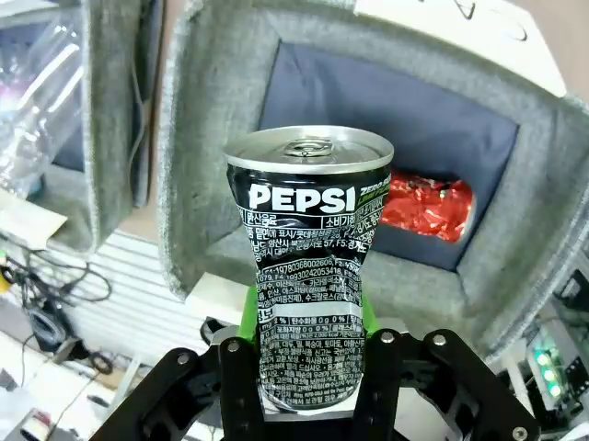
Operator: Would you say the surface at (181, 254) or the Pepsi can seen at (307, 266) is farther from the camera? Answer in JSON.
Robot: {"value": "surface at (181, 254)"}
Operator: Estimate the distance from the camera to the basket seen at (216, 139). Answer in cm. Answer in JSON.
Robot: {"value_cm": 24.9}
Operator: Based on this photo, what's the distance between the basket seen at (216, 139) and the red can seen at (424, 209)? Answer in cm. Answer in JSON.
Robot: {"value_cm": 16.7}
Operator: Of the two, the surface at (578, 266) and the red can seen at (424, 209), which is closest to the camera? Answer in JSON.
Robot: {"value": "red can seen at (424, 209)"}
